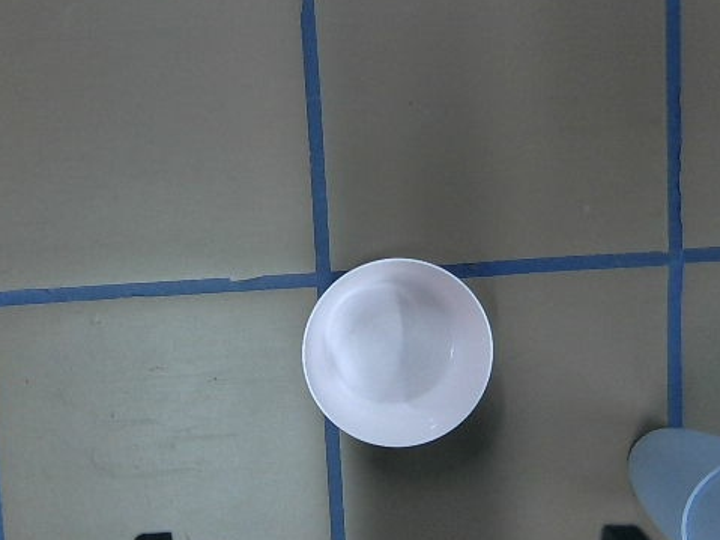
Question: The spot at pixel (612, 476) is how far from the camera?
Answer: 0.506 m.

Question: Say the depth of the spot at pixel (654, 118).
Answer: 0.481 m.

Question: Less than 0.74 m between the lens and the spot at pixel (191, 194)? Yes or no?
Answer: Yes.

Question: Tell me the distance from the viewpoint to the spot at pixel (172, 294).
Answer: 0.481 m.

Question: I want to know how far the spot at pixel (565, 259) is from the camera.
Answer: 0.489 m.

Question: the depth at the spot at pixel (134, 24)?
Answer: 0.462 m.

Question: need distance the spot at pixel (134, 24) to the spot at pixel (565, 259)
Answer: 0.329 m.

